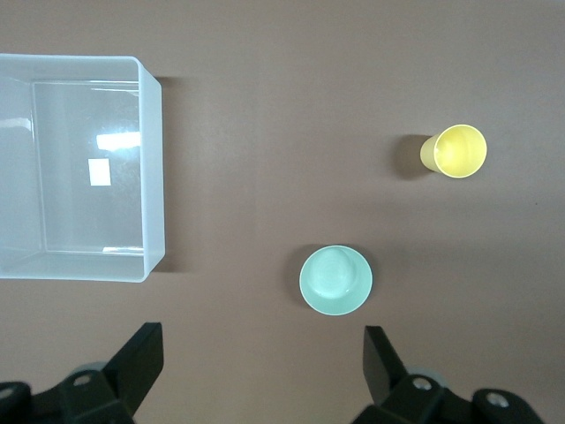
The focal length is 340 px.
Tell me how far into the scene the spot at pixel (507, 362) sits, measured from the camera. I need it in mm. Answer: The spot at pixel (507, 362) sits about 622 millimetres away.
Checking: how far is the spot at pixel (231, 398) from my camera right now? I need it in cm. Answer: 63.8 centimetres, roughly.
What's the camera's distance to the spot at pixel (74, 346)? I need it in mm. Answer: Close to 627 millimetres.
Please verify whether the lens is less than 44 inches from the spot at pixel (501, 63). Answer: Yes.
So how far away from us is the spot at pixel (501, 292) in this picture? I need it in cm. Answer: It's 60.4 centimetres away.
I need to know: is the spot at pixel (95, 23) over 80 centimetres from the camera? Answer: No.
